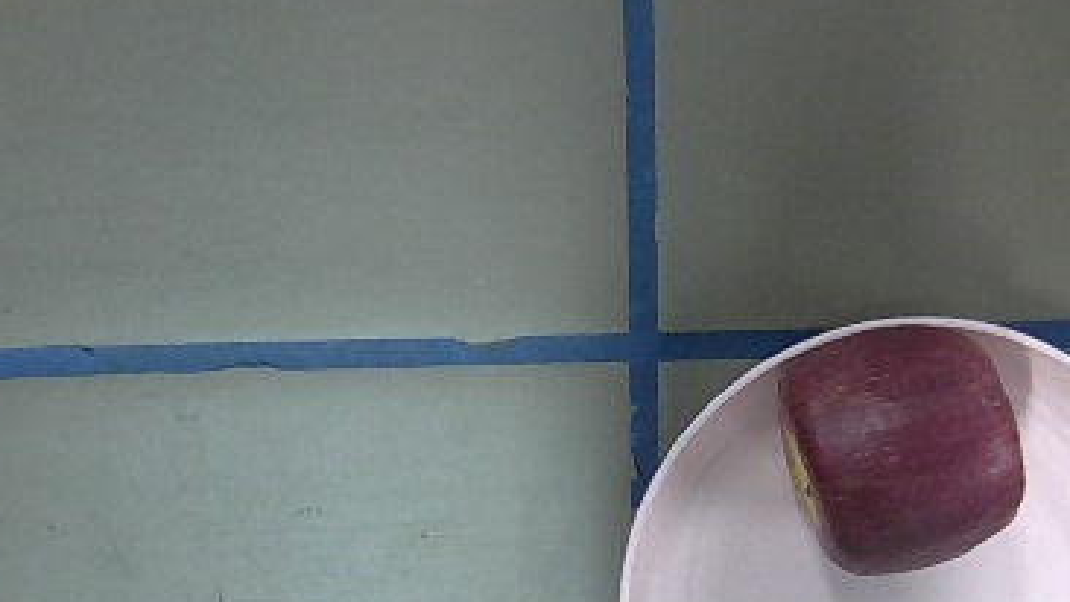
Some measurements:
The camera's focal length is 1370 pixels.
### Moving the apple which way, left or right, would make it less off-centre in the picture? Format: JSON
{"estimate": "left"}

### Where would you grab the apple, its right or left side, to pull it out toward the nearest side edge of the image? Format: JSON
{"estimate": "right"}

